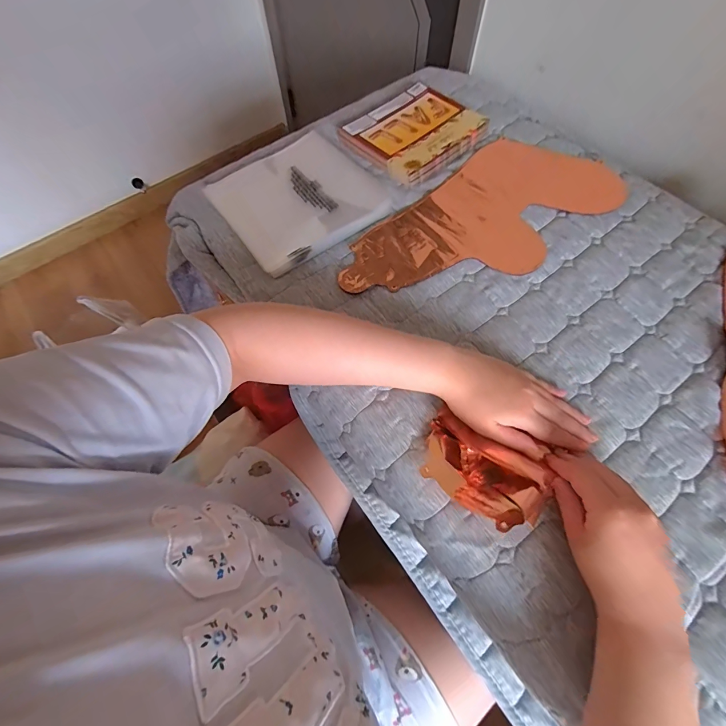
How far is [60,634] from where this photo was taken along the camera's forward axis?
16.9cm

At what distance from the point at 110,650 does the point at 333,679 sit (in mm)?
165

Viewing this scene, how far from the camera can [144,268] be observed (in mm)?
1444

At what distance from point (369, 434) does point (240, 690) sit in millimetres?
230

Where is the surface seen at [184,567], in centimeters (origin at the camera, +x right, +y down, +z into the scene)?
(-12.0, 13.7, 23.4)

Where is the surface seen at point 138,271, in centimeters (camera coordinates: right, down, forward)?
(-92.3, -37.4, 143.4)

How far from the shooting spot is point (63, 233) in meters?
1.309

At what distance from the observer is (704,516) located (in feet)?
1.115

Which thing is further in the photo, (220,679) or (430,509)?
(430,509)

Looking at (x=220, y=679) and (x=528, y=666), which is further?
(x=528, y=666)

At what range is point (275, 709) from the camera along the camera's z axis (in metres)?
0.219

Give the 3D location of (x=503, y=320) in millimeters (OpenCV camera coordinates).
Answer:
(179, -54, 444)

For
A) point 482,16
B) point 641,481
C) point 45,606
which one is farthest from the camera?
point 482,16

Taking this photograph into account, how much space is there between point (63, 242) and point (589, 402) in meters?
1.748

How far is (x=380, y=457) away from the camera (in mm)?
385

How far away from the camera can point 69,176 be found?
47.02 inches

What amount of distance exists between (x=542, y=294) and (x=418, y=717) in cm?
55.1

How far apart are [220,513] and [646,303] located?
0.546m

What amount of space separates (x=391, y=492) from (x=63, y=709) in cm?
28.6

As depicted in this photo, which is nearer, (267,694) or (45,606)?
(45,606)

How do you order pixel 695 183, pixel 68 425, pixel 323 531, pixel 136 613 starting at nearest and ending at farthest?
pixel 136 613 < pixel 68 425 < pixel 323 531 < pixel 695 183

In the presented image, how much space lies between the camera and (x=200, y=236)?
0.511m

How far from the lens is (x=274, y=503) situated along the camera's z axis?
0.530 m
